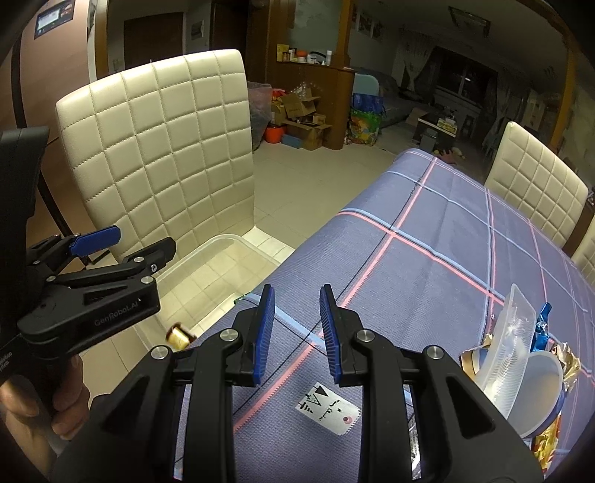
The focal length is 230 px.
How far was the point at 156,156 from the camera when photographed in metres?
0.343

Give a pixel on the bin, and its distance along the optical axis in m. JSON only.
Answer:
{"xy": [197, 253], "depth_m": 0.408}

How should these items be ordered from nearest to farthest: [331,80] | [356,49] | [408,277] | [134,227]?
[408,277] → [134,227] → [331,80] → [356,49]

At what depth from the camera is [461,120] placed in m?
3.989

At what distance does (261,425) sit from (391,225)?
26.0cm

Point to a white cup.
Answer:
[539,394]

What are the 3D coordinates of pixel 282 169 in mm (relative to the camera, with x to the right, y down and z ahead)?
(-126, -587, 1878)

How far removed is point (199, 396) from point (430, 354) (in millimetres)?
78

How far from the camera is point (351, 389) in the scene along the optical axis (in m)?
0.142

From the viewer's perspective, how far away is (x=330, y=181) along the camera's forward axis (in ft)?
5.862

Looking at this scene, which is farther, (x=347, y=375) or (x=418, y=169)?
(x=418, y=169)

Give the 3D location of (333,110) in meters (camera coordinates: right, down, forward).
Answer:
(0.354, -1.252, 1.967)

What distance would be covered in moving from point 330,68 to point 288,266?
2226 mm

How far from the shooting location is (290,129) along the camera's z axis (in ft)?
7.061

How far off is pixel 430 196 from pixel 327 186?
143.6 centimetres

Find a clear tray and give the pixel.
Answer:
(517, 334)

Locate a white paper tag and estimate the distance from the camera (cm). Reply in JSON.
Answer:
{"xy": [329, 409], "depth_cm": 13.0}

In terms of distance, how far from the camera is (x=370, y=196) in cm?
32.2

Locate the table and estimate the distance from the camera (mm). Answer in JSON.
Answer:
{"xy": [446, 242], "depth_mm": 264}

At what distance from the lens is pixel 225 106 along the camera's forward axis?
0.400m

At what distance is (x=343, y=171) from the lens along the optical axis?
1.940 metres

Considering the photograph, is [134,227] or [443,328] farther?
[134,227]
